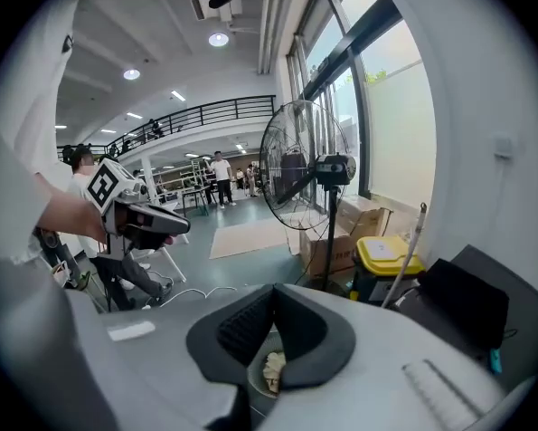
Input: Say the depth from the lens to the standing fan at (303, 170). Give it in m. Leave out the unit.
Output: 0.67
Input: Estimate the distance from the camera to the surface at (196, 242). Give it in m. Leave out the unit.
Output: 2.12
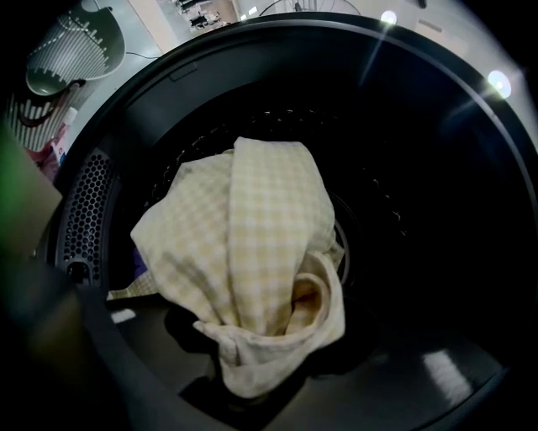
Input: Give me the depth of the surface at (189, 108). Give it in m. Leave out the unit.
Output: 0.18
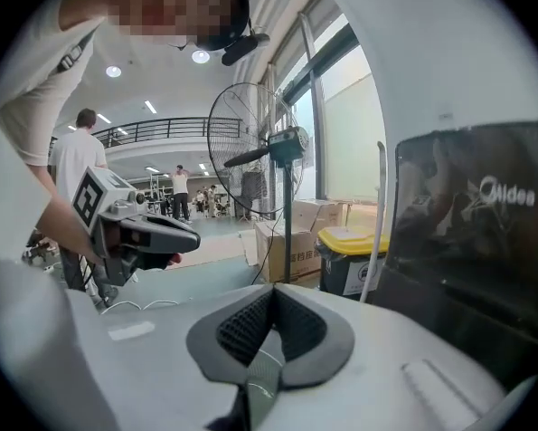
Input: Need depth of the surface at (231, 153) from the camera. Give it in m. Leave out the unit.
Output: 0.56
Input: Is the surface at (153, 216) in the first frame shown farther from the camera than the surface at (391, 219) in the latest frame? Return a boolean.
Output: false
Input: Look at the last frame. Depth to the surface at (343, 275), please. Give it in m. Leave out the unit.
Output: 0.60
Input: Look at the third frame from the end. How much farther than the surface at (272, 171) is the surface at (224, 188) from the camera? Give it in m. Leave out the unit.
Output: 3.10
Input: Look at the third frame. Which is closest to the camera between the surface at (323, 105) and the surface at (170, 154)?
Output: surface at (323, 105)
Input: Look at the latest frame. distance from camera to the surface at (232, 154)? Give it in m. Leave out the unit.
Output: 0.56
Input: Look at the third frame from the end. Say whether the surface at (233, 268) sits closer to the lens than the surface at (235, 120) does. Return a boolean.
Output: true
